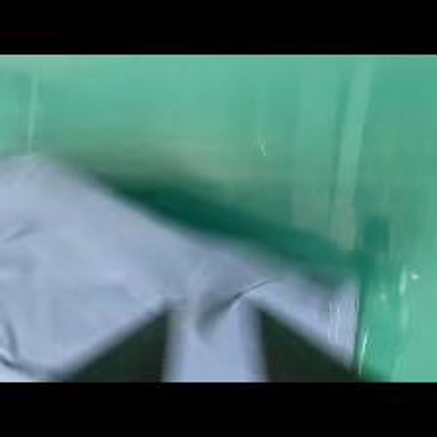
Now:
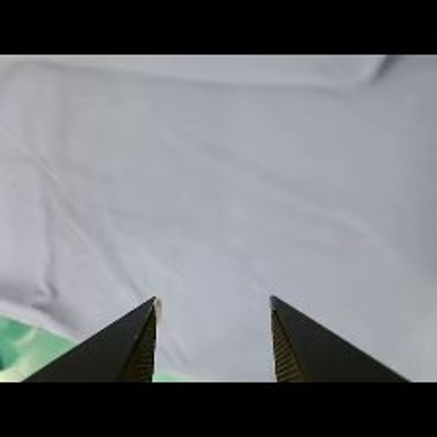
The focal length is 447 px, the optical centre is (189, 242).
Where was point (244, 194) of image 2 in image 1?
out of view
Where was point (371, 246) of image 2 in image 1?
out of view
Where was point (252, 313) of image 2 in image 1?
out of view
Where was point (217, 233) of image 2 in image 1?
out of view
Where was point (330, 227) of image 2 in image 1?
out of view
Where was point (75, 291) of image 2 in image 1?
out of view
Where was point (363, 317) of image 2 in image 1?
out of view
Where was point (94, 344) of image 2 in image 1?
on the gripper
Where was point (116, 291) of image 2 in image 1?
out of view
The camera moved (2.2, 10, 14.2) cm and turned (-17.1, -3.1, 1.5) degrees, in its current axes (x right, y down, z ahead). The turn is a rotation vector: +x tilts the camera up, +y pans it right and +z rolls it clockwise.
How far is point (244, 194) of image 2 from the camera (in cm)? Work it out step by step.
Match in image 1: out of view, so can't triangulate
Estimated depth ≈ 31.8 cm
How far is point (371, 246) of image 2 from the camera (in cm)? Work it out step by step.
Match in image 1: out of view, so can't triangulate
Estimated depth ≈ 29.6 cm
